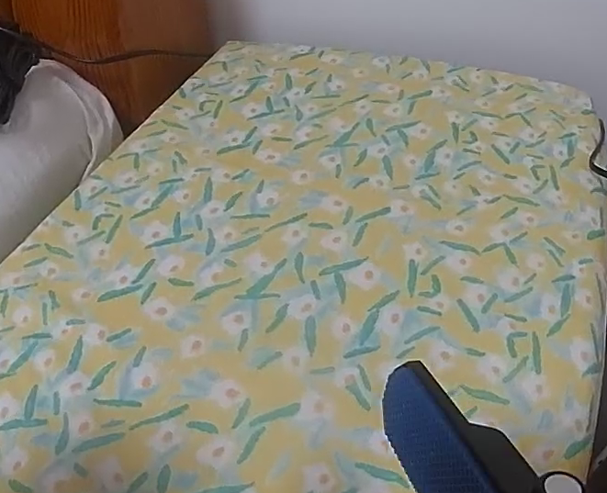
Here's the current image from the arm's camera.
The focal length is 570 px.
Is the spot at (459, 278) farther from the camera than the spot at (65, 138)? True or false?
False
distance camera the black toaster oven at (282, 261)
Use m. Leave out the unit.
Not in this picture
